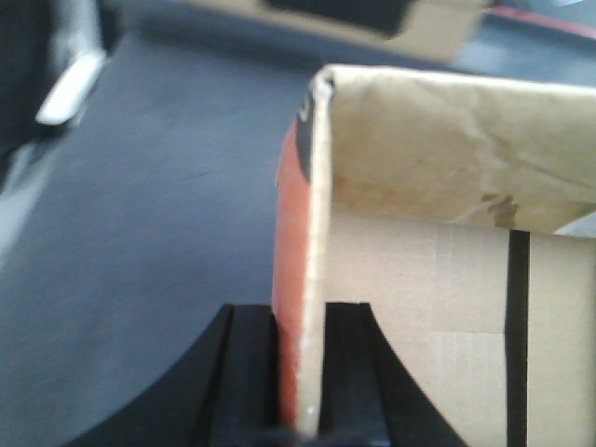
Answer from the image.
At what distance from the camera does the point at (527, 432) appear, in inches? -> Approx. 8 in
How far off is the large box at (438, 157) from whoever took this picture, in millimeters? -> Approx. 153 mm
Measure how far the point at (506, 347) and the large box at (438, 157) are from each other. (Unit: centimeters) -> Approx. 11 cm
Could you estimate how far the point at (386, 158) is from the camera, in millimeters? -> Approx. 155 mm
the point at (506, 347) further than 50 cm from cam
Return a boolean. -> False
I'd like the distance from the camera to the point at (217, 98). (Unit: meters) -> Approx. 0.74 m
